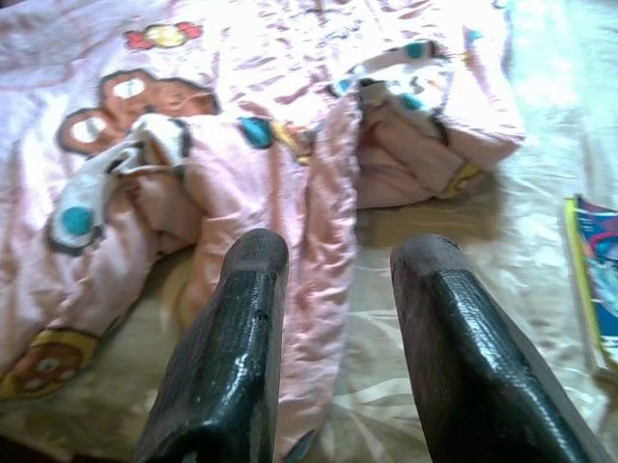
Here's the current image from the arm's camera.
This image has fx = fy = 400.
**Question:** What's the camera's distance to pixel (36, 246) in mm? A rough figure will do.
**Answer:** It's roughly 334 mm from the lens.

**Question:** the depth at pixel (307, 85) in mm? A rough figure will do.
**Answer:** Estimated at 583 mm.

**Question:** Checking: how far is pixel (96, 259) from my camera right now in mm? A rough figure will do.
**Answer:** 333 mm from the camera.

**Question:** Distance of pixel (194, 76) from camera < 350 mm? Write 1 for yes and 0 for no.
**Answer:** 0

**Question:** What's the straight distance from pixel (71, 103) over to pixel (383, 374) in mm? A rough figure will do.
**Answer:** About 525 mm apart.

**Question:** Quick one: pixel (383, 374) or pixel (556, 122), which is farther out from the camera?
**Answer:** It's pixel (556, 122).

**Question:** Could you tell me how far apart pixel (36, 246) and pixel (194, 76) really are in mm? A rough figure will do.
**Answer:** Roughly 346 mm in a straight line.

